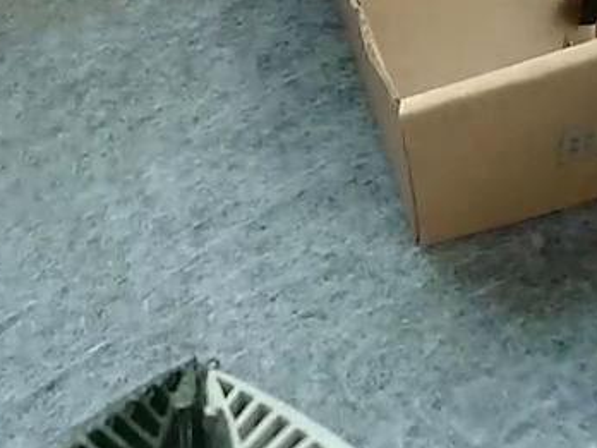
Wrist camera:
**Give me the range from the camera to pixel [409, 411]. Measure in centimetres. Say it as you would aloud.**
seventeen centimetres

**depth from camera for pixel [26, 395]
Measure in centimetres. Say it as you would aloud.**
twenty centimetres

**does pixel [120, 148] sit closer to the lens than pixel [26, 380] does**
no

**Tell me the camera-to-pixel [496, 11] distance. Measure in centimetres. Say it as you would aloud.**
twenty-three centimetres

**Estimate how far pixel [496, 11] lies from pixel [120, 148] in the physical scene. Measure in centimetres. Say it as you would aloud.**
twelve centimetres

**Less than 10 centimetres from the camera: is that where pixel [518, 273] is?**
no

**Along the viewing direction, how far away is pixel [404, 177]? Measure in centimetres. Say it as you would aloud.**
eighteen centimetres

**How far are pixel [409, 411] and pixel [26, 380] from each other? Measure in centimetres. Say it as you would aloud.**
ten centimetres

